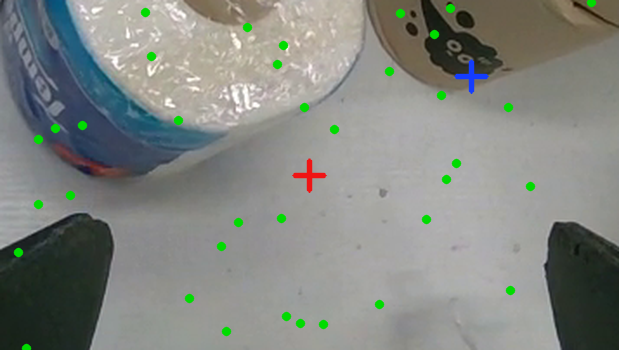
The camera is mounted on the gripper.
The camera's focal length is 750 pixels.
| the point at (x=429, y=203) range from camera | 15.8 in |
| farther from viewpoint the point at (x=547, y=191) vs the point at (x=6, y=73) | The point at (x=547, y=191) |
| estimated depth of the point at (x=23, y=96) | 11.4 in |
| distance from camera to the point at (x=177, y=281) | 13.0 in |
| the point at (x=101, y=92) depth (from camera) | 9.0 in |
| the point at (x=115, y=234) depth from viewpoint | 12.6 in |
